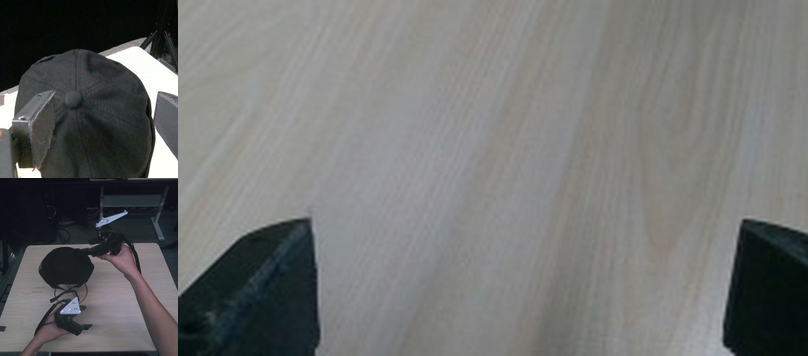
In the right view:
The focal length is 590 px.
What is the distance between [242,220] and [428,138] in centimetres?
7.0

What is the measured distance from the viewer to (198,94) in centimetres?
22.6

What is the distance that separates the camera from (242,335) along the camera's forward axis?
0.232 ft

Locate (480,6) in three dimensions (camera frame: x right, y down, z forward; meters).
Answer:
(-0.006, -0.073, 0.260)

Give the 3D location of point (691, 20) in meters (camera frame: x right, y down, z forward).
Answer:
(0.083, -0.066, 0.257)

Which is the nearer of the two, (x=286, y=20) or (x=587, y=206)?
(x=587, y=206)

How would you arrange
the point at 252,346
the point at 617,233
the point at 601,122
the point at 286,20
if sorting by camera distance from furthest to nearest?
1. the point at 286,20
2. the point at 601,122
3. the point at 617,233
4. the point at 252,346

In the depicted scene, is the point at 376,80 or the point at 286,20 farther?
the point at 286,20

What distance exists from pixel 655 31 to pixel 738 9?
0.040 meters

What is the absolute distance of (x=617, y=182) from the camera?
206 millimetres

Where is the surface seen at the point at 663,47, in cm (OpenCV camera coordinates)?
(6.9, -5.2, 24.7)

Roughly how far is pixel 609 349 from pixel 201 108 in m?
0.171

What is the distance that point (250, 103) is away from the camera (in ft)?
0.736

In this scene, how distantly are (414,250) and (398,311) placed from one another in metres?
0.021

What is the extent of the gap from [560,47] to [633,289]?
109mm

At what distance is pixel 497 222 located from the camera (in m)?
0.195

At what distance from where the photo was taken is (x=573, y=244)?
19.1 cm

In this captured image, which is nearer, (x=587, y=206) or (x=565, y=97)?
(x=587, y=206)

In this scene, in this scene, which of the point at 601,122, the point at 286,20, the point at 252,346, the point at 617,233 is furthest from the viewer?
the point at 286,20

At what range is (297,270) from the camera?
89 millimetres

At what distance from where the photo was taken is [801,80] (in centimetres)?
23.8

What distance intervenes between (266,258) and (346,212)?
11.4 cm

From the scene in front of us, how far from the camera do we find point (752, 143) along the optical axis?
0.714ft
